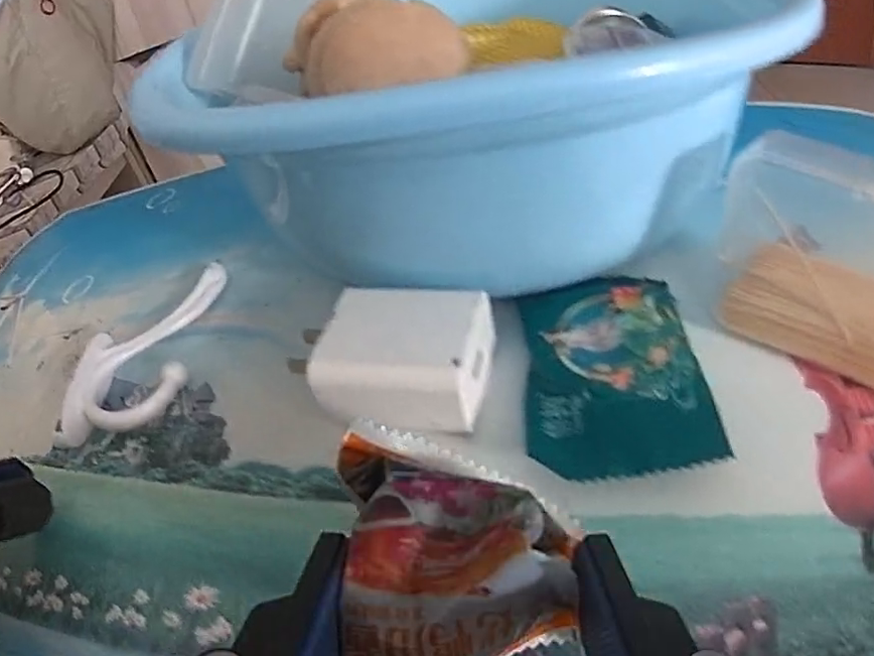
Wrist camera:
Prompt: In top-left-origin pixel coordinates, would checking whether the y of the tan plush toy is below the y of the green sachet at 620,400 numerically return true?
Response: yes

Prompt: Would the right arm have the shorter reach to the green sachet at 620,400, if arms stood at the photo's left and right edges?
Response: yes

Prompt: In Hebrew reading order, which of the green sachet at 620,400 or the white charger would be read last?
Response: the white charger

